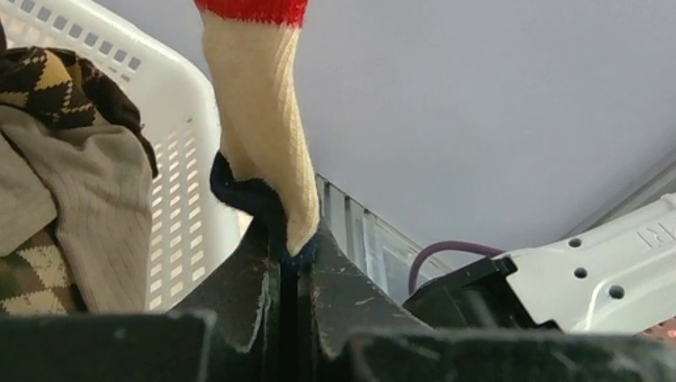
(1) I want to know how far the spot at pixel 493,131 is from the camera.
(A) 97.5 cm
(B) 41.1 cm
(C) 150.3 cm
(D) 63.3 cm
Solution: D
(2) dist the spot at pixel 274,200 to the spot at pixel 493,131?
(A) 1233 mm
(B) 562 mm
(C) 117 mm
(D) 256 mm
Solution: B
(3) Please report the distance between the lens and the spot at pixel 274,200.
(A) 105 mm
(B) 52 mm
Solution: A
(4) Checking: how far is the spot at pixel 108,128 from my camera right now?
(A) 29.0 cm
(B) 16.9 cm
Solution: A
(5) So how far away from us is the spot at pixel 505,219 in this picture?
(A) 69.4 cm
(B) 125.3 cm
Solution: A
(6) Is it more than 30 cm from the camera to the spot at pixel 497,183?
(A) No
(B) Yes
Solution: B
